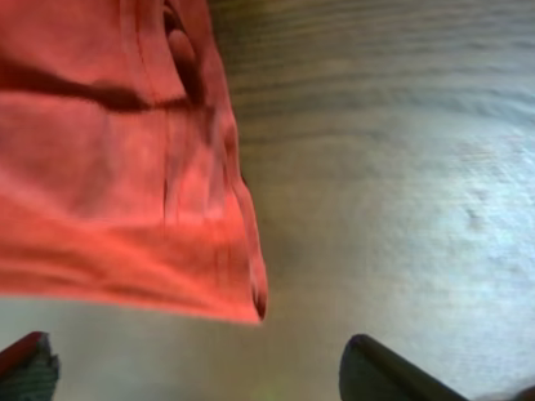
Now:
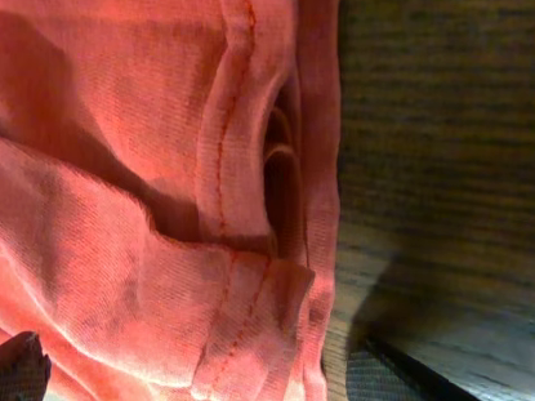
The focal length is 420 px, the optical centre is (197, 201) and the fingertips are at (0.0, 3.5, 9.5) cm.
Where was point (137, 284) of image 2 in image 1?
[107, 159]
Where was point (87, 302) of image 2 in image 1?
[73, 188]
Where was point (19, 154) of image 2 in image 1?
out of view
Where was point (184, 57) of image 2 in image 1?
out of view
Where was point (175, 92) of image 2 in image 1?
[94, 13]
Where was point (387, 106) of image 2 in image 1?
out of view
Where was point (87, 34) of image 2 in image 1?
out of view
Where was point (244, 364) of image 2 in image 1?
[192, 181]
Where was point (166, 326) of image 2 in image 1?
[137, 178]
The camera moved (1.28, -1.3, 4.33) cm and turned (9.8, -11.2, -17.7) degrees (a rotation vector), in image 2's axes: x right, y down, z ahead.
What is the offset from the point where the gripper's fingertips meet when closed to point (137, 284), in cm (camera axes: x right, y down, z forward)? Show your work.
Match in image 1: (107, 159)
Lens distortion: small
With the camera's turn undone = (107, 159) rotated by (-9.8, 11.2, 17.7) degrees = (195, 218)
Shift in y = 218 - 284 = -66 px
Pixels from centre = 218 - 201 = 17 px
Depth = (focal length × move down - pixels from centre × move ahead) / shift = (420 × (-1.3) - 17 × 4.33) / (-66) = (-546 - 73.61) / (-66) = -619.61 / (-66) = 9.4 cm
Right of the camera = (x - centre x) × depth / focal length = (137 - 197) × 9.4 / 420 = -1.3 cm
Down from the camera = (y - centre y) × depth / focal length = (284 - 201) × 9.4 / 420 = 1.9 cm
Offset = (right, down, depth) - fingertips = (-1.3, 1.9, 9.4) - (0.0, 3.5, 9.5) = (-1.3, -1.6, -0.1) cm
If I closed now, would that point be between the fingertips? maybe
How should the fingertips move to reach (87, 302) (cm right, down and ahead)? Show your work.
Match in image 1: (73, 188)
Lens distortion: small
With the camera's turn undone = (73, 188) rotated by (-9.8, 11.2, 17.7) degrees = (156, 235)
Shift in x = 156 - 87 = 69 px
Pixels from centre = 156 - 197 = -41 px
Depth = (focal length × move right - pixels from centre × move ahead) / shift = (420 × 1.28 - (-41) × 4.33) / 69 = (537.6 - (-177.53)) / 69 = 715.13 / 69 = 10.4 cm
Right of the camera = (x - centre x) × depth / focal length = (87 - 197) × 10.4 / 420 = -2.7 cm
Down from the camera = (y - centre y) × depth / focal length = (302 - 201) × 10.4 / 420 = 2.5 cm
Offset = (right, down, depth) - fingertips = (-2.7, 2.5, 10.4) - (0.0, 3.5, 9.5) = (-2.7, -1.0, 0.9) cm
If I closed now, would that point be between the fingertips? maybe
